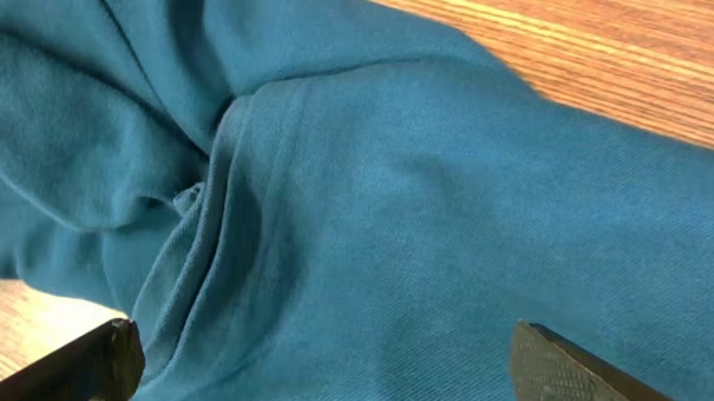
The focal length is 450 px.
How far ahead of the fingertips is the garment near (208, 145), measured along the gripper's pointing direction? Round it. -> 12 cm
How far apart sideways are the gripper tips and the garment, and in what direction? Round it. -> left: 5 cm
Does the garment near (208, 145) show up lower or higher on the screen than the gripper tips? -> higher
